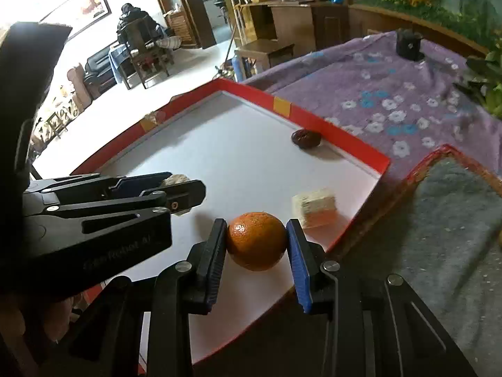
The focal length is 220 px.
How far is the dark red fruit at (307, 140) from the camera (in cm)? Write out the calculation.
True size: about 3.0 cm
Edge pixels: (291, 135), (320, 144)
Size in the image = sqrt((320 - 291)^2 + (144 - 135)^2) = 30 px
Distance from the camera = focal length * true size / size in the image = 220 * 3.0 / 30 = 22.0 cm
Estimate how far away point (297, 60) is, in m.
0.348
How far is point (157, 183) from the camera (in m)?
0.153
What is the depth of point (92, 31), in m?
2.664
